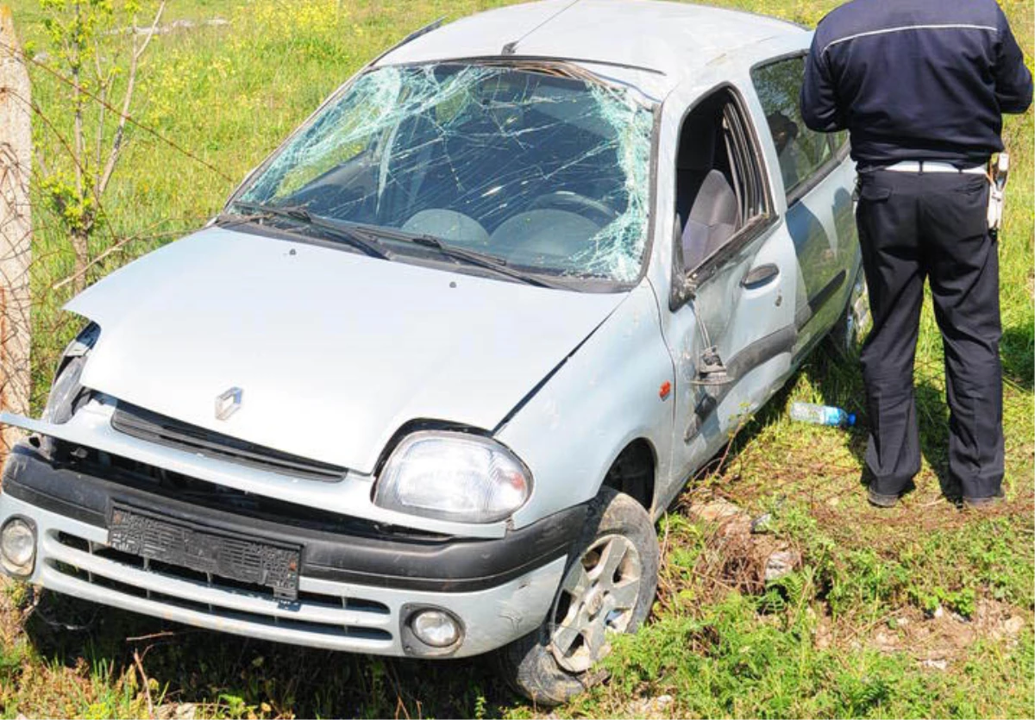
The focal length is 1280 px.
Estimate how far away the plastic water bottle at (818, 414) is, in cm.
546.1
